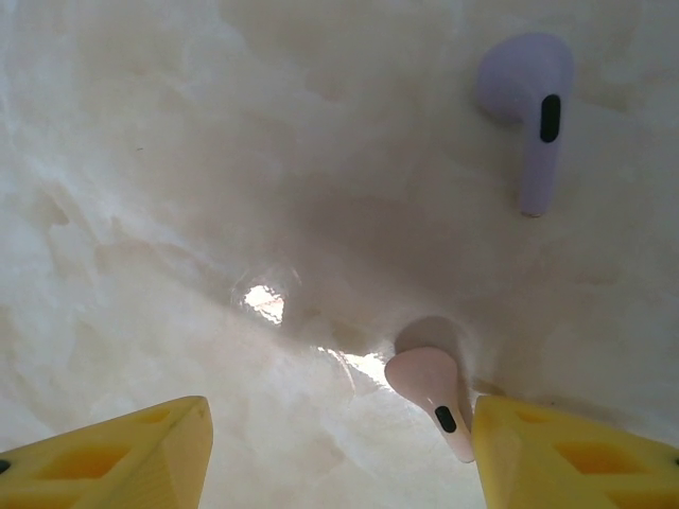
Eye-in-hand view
Input: Roughly how much farther back than the lilac earbud at <530, 101> is the spot at pixel <455, 277>?
Output: Estimated 0.024 m.
Input: does the pink earbud at <430, 396> sit closer to the lens than the spot at pixel <154, 286> does
(yes/no)
Output: yes
